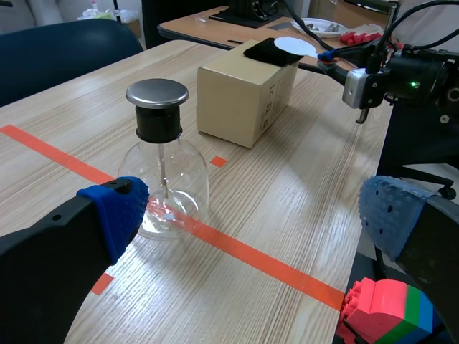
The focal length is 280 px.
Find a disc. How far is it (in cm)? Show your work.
Location: (295, 44)
Endpoints: (274, 41), (316, 50)
Apparent size = √((316 - 274)² + (50 - 41)²) = 43 px
Physical size ≈ 6.8 cm
Depth = focal length × physical size / apparent size = 280 × 6.8 / 43 = 44.3 cm
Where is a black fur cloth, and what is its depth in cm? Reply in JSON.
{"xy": [269, 52], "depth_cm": 42.4}
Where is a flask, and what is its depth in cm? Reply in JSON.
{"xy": [168, 189], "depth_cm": 26.4}
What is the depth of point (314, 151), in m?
0.436
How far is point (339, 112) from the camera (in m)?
0.533
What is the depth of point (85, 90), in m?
0.541
